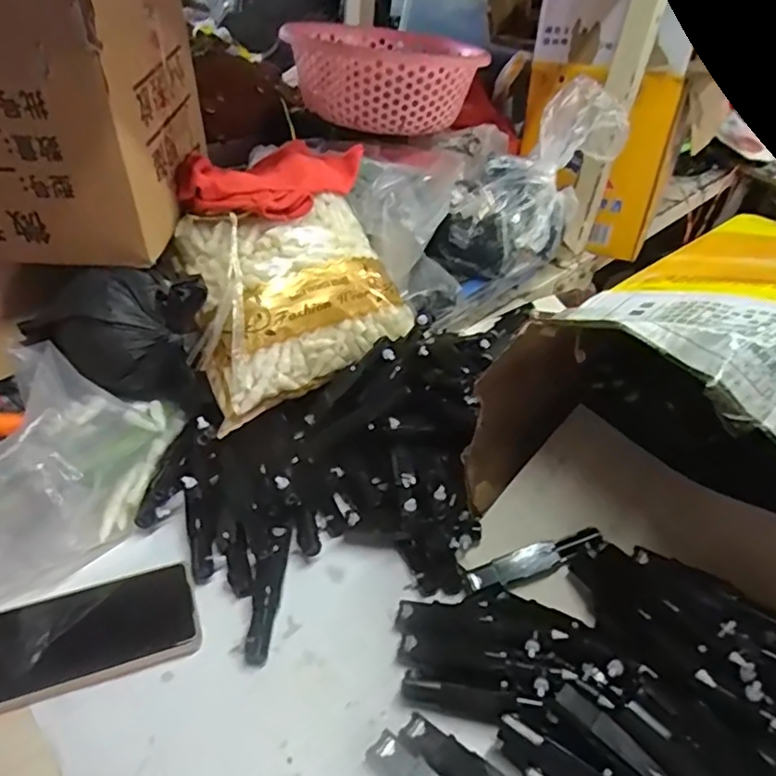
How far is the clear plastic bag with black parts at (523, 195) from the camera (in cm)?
83.8
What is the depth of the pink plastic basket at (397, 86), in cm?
87.0
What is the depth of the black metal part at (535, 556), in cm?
50.7
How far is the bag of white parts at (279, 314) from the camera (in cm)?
59.4
